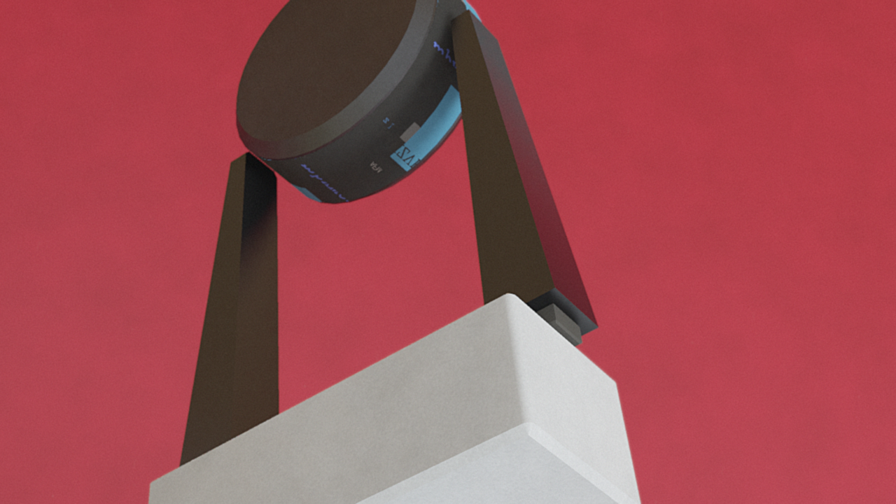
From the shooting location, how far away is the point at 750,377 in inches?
46.50

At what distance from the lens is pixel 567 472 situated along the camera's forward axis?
29.0 cm

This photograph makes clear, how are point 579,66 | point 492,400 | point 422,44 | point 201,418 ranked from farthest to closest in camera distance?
point 579,66 → point 422,44 → point 201,418 → point 492,400

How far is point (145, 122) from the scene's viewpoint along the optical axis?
48.48 inches

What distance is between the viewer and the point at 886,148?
1.32 m

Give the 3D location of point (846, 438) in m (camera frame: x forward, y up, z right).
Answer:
(1.164, -0.165, 0.353)

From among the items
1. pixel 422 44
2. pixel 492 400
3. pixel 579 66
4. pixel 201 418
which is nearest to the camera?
pixel 492 400

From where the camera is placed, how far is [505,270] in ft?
1.08

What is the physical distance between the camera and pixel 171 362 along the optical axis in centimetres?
112.1

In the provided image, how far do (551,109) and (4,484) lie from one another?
24.10 inches

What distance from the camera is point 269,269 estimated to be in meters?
0.42

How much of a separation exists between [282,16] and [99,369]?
72.2 cm

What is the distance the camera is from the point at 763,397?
3.849 ft

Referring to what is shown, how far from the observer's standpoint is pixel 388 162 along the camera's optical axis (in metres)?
0.41

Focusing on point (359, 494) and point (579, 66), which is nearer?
point (359, 494)

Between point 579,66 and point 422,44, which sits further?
point 579,66

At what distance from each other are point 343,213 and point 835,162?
1.622ft

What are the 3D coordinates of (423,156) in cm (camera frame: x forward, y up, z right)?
(41.2, 3.0, -0.8)

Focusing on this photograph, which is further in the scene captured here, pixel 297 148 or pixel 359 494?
pixel 297 148

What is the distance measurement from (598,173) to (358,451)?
983mm

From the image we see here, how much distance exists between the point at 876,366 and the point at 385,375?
0.98m

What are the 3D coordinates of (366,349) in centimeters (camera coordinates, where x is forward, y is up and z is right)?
(114.8, -8.5, -7.1)
